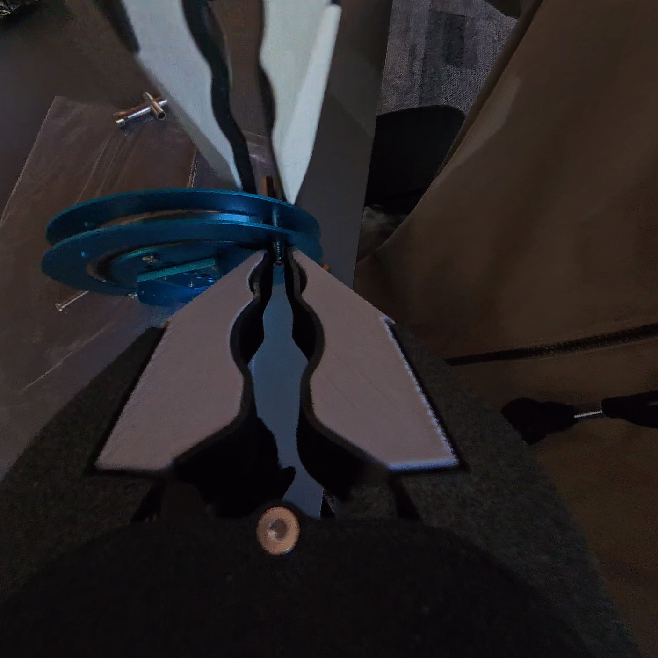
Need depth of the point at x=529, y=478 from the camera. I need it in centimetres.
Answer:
7
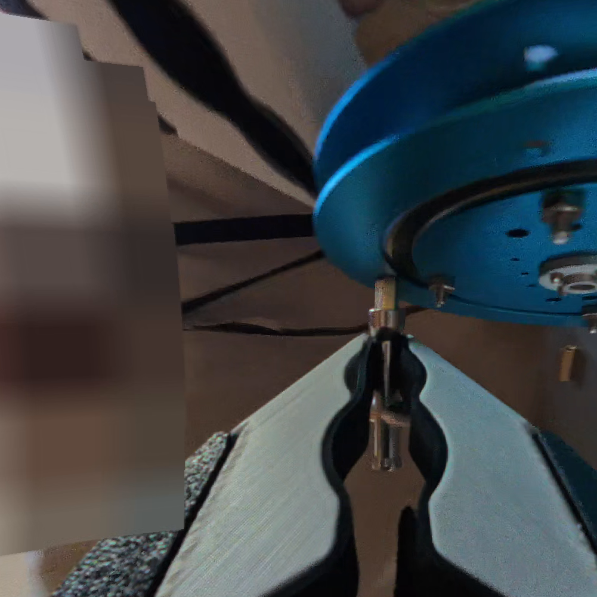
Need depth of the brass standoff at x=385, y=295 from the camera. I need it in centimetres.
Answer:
13
